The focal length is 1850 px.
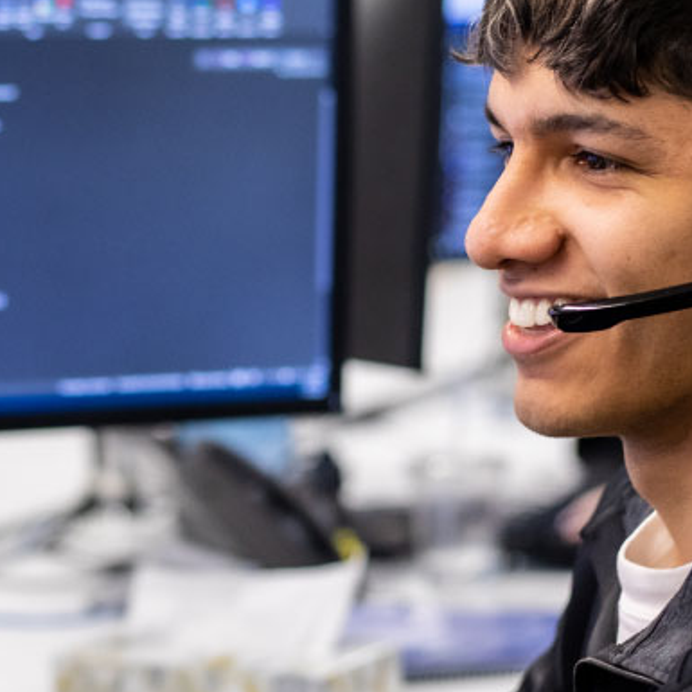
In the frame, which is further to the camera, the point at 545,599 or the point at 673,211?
the point at 545,599

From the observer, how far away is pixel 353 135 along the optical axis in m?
1.51

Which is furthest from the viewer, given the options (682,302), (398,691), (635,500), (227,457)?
(227,457)

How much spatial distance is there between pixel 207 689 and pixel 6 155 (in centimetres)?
43

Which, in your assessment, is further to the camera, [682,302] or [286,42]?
[286,42]

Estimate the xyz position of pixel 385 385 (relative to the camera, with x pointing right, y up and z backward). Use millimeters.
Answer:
(62, -62, -2893)

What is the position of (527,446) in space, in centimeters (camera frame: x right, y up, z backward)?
(24, -13, -239)

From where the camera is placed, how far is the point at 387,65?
5.50ft

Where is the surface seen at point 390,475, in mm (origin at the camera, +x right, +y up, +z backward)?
(53, -153, -2181)

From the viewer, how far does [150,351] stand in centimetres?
146

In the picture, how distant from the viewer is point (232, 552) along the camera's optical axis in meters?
1.65

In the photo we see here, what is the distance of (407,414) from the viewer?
266cm

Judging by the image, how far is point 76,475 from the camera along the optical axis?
7.48 ft

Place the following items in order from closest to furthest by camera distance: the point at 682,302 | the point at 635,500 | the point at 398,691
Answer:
the point at 682,302 < the point at 635,500 < the point at 398,691

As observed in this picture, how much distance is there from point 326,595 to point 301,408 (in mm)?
156

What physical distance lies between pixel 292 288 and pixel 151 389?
0.14 meters

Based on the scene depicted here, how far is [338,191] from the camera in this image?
148cm

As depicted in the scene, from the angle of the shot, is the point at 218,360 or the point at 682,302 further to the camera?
the point at 218,360

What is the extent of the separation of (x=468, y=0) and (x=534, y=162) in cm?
149

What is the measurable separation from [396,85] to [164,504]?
0.63 metres

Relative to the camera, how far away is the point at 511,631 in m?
1.57

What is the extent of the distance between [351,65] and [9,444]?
3.77ft

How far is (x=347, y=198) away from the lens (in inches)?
58.2
